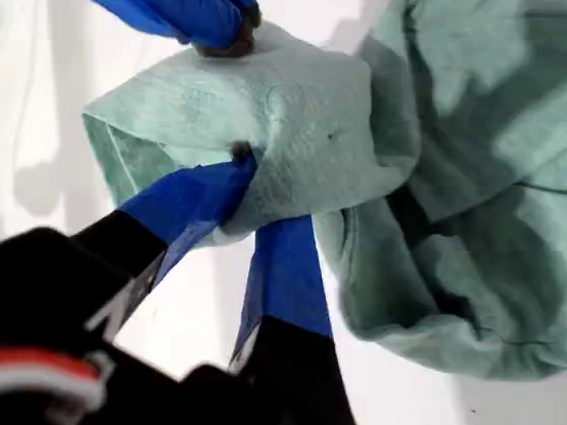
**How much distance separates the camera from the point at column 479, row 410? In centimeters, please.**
24.8

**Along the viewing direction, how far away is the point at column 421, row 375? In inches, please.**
10.4

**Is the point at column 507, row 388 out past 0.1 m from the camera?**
Yes.

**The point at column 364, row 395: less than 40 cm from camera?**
Yes.

